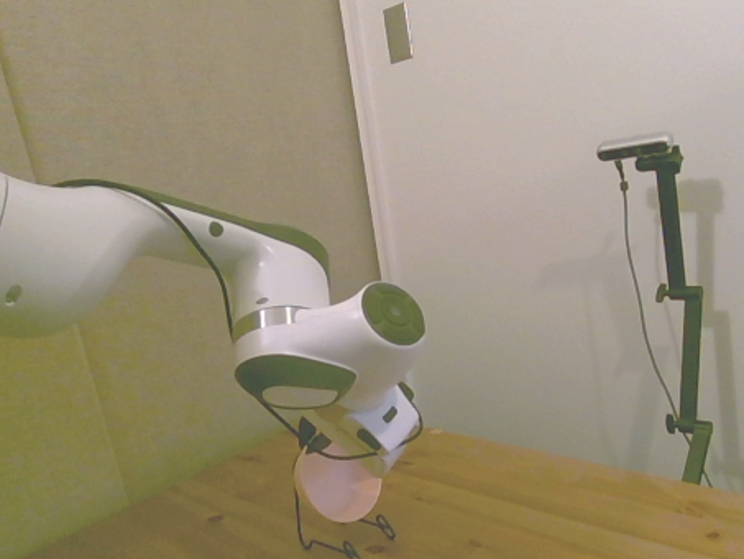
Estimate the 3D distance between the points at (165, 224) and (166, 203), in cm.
2.1
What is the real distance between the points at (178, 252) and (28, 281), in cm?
17.0
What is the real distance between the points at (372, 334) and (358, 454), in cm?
23.7
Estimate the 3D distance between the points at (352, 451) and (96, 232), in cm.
40.0
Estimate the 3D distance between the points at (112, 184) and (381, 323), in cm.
24.6
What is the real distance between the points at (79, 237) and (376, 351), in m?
0.253
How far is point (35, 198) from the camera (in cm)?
43.3
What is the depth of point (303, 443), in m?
0.845
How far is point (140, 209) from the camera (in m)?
0.516
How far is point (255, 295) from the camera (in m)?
0.598
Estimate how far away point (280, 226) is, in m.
0.630
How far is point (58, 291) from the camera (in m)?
0.434
